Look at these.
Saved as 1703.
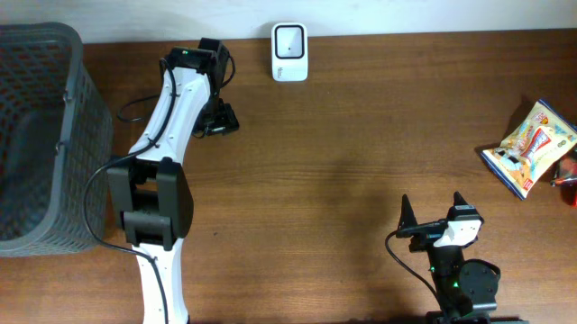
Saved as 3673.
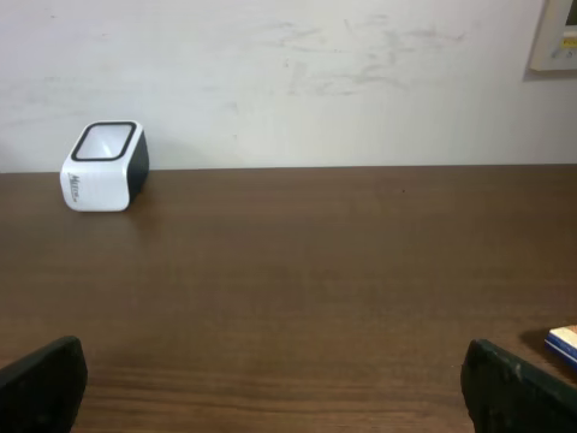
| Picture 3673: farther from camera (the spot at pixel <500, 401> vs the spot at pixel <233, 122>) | The spot at pixel <233, 122> |
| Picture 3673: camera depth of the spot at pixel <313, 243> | 44.0 cm |
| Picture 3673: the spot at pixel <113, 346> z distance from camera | 31.3 cm |
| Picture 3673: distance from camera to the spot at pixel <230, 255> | 42.4 cm |
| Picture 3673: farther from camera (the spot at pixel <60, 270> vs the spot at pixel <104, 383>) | The spot at pixel <60, 270> |
